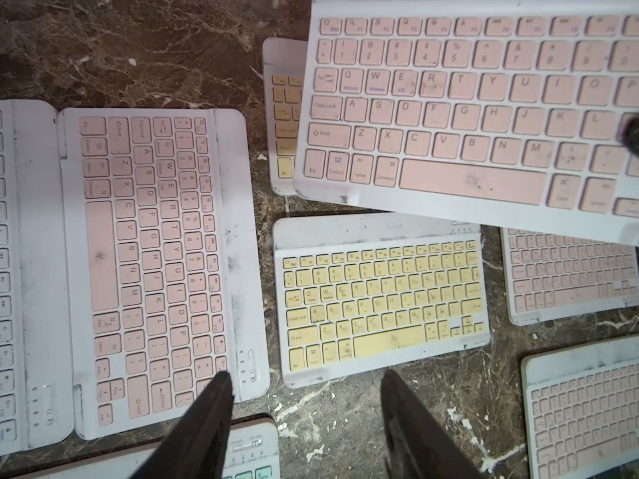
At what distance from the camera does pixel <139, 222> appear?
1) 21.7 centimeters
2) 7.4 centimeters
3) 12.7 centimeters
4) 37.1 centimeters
1
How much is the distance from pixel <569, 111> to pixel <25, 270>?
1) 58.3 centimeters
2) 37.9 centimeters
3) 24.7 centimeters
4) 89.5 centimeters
2
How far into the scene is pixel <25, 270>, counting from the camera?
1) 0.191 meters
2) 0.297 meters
1
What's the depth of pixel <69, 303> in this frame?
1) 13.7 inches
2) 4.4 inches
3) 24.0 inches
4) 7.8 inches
4
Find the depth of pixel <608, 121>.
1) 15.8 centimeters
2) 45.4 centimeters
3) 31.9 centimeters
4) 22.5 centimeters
1
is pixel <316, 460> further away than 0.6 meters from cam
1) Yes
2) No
2
